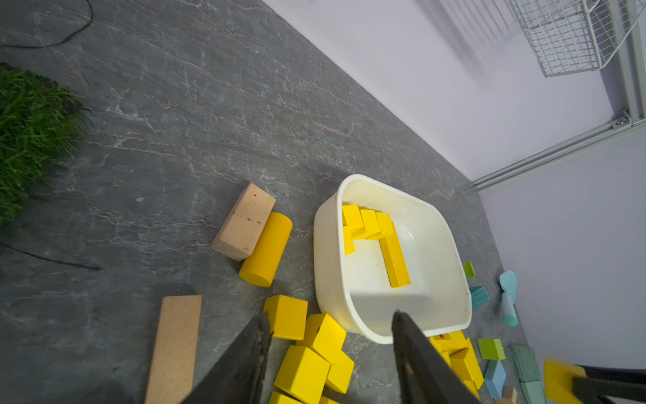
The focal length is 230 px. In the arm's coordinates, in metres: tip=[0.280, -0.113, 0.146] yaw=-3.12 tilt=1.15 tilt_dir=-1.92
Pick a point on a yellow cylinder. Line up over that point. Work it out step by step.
Yellow cylinder: at (267, 249)
Spot straight below the gripper: (222, 337)
Gap right in the image ≈ 0.015 m
Gap up in the image ≈ 0.065 m
Image right, in the arm's axes = (cos(yaw), sin(yaw)) = (cos(-3.12), sin(-3.12)) = (-1.000, -0.022)
Image up, in the arm's axes = (-sin(yaw), cos(yaw)) = (0.022, -1.000)
Move = gap right × image right + gap up × image up = 0.015 × (-1.000, -0.022) + 0.065 × (0.022, -1.000) = (-0.014, -0.065) m
New position = tip + move = (0.280, -0.113) + (-0.014, -0.065) = (0.266, -0.178) m
Length of the move = √((-0.014)² + (-0.065)²) = 0.066 m
Lined up to begin with (within 0.02 m)? 0.066 ≥ 0.02, so no
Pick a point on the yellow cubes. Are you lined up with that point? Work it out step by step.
Yellow cubes: at (302, 372)
Spot straight below the gripper: (222, 337)
Gap right in the image ≈ 0.059 m
Gap up in the image ≈ -0.022 m
Image right, in the arm's axes = (cos(yaw), sin(yaw)) = (cos(-3.12), sin(-3.12)) = (-1.000, -0.022)
Image up, in the arm's axes = (-sin(yaw), cos(yaw)) = (0.022, -1.000)
Move = gap right × image right + gap up × image up = 0.059 × (-1.000, -0.022) + (-0.022) × (0.022, -1.000) = (-0.059, 0.021) m
New position = tip + move = (0.280, -0.113) + (-0.059, 0.021) = (0.221, -0.092) m
Length of the move = √((-0.059)² + 0.021²) = 0.063 m
Lined up (within 0.02 m)? 0.063 ≥ 0.02, so no
